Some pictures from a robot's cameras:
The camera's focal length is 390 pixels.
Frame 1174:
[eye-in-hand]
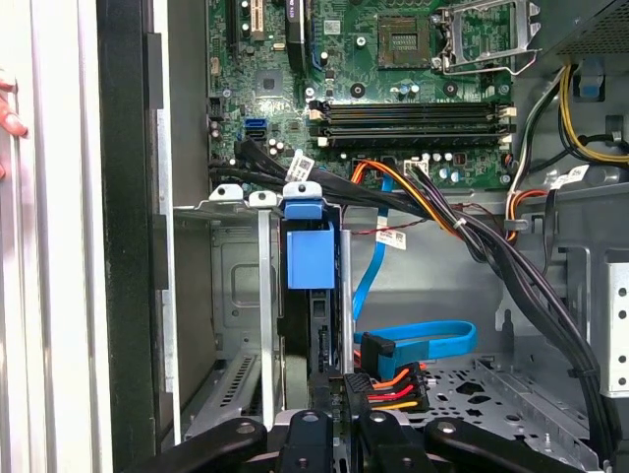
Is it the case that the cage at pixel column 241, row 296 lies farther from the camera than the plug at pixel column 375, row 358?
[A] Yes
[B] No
A
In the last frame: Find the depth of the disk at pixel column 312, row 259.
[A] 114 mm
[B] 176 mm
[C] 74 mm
B
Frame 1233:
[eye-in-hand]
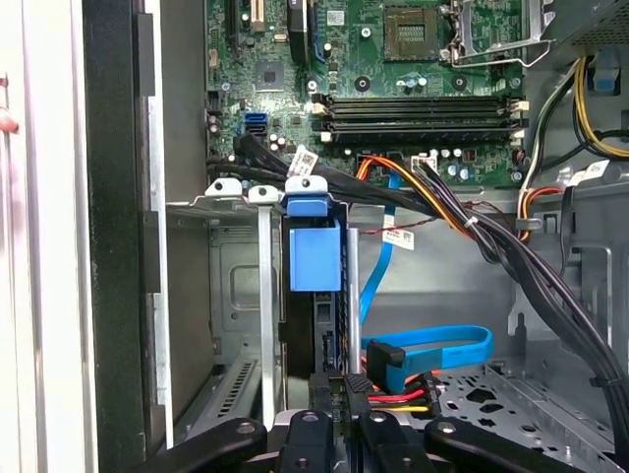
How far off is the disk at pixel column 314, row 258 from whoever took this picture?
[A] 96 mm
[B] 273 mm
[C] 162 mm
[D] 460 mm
C
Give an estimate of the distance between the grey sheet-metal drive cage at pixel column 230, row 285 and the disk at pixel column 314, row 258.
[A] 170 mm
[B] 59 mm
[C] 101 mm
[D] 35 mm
A
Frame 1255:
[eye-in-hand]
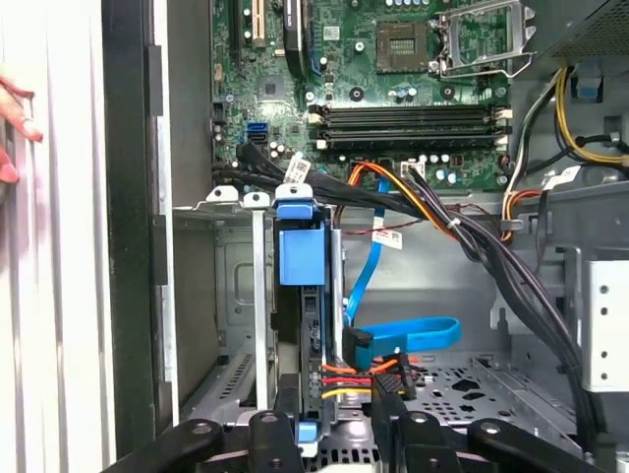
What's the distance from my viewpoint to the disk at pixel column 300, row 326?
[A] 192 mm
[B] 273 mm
A
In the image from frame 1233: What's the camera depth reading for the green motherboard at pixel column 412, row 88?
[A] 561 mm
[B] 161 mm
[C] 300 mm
C
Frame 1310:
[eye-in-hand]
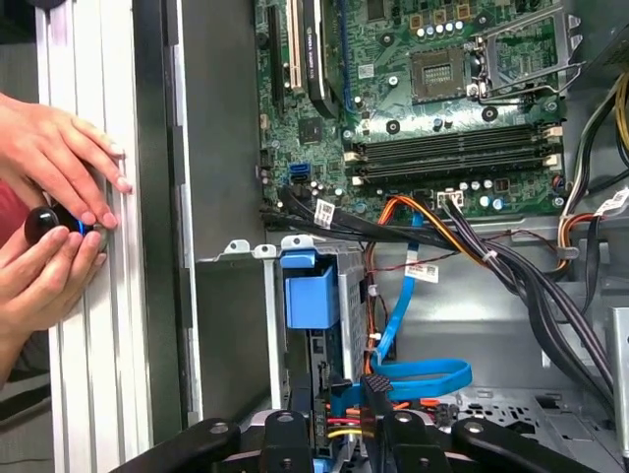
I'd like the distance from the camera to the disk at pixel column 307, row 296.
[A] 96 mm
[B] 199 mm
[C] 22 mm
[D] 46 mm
B
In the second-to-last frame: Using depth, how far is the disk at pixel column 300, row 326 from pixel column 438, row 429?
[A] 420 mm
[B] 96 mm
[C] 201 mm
B
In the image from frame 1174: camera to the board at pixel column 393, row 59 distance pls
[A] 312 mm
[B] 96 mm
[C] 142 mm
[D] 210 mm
A
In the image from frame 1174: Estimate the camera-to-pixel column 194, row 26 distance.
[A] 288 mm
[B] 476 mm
A
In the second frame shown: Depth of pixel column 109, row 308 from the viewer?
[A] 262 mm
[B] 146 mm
B
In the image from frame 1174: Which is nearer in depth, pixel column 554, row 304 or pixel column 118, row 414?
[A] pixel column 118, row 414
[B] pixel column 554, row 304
A
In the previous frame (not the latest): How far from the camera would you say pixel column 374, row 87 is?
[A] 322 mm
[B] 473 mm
A
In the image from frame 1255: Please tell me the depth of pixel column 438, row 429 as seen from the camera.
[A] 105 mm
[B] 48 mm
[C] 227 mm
A
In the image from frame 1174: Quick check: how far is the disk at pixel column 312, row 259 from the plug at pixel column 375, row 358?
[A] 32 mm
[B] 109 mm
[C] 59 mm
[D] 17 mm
C
